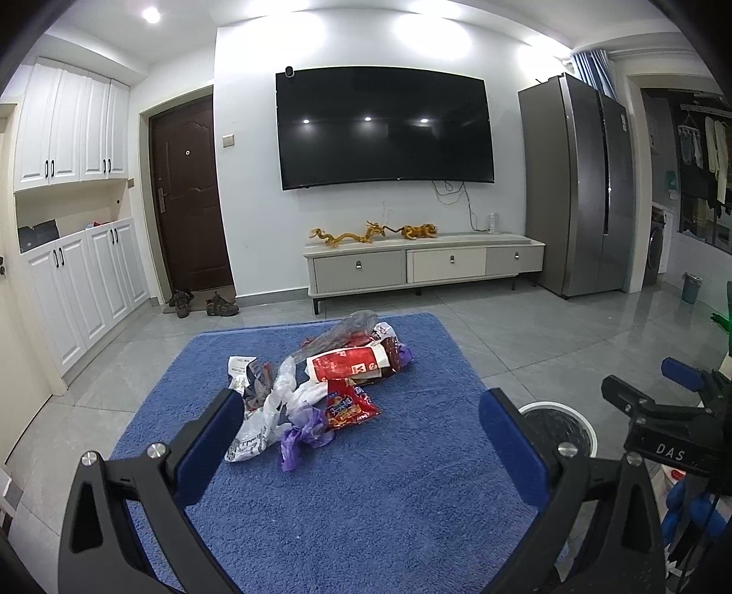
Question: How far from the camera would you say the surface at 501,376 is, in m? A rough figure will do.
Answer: 1.1 meters

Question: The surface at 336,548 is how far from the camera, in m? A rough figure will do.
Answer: 0.2 meters

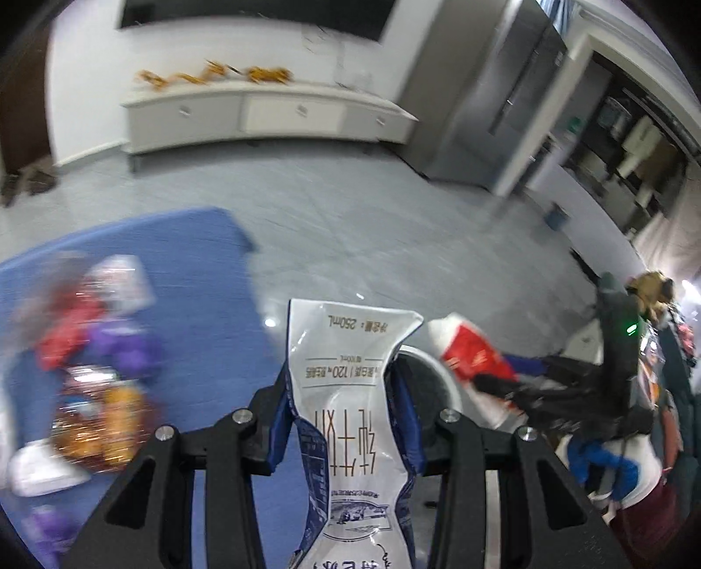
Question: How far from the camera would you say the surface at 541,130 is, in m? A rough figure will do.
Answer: 1.7 meters

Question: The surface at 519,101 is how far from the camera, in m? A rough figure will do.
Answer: 1.4 meters

